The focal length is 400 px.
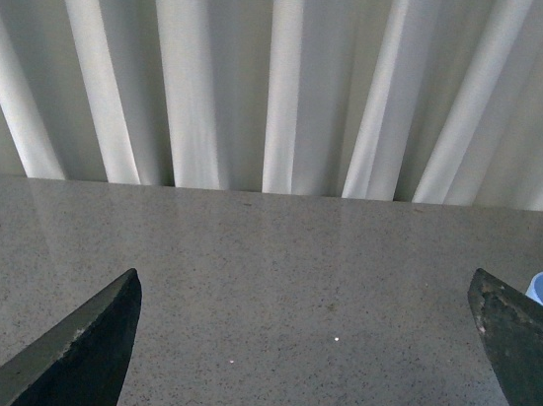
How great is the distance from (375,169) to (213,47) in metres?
0.308

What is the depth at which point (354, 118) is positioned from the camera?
60.7 centimetres

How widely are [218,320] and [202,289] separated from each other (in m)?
0.055

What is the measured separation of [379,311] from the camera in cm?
45.3

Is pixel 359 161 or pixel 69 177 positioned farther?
pixel 69 177

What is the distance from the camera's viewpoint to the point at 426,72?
1.801ft

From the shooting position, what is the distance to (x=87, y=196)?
0.654 meters

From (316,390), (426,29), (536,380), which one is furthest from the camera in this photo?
(426,29)

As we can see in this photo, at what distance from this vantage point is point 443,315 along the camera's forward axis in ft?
1.481

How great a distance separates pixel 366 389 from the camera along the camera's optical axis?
369 millimetres

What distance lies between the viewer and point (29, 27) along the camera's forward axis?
56.3 centimetres

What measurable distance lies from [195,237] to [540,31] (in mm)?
530

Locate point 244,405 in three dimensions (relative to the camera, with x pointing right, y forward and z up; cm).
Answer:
(-2.4, 35.2, -18.2)

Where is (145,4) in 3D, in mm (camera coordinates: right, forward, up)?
(-176, 542, 278)

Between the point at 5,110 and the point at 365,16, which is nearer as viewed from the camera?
the point at 365,16

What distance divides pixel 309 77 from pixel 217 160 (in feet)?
0.653

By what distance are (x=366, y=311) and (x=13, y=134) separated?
0.625 meters

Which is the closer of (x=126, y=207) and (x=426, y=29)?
(x=426, y=29)

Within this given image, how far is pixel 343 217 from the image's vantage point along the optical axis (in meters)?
0.622

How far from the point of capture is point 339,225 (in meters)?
0.603

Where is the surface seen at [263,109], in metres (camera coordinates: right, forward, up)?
(-0.013, 0.620, 0.147)

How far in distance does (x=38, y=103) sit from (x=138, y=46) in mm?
199

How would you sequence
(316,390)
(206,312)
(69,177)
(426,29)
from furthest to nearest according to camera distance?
(69,177)
(426,29)
(206,312)
(316,390)
